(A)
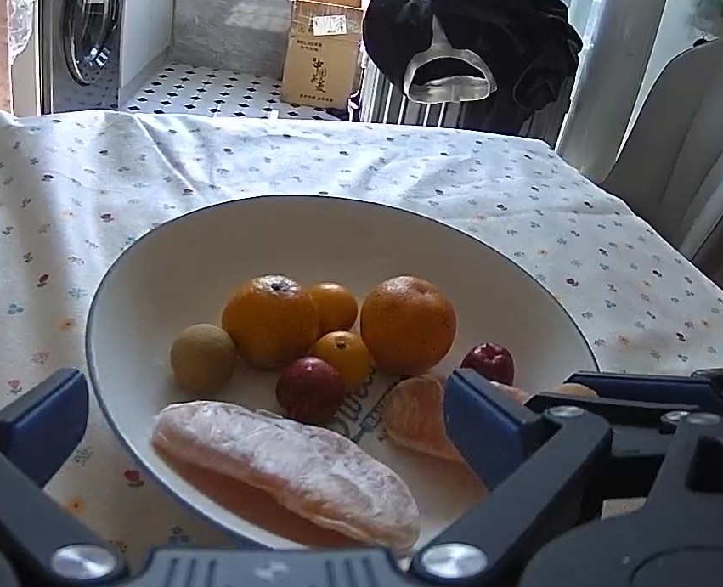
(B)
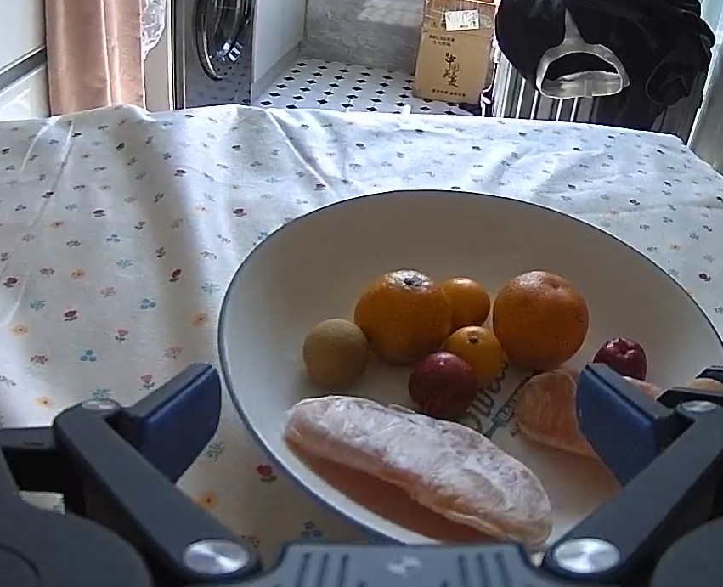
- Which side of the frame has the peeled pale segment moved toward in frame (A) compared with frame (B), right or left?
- Left.
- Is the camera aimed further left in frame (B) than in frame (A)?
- Yes.
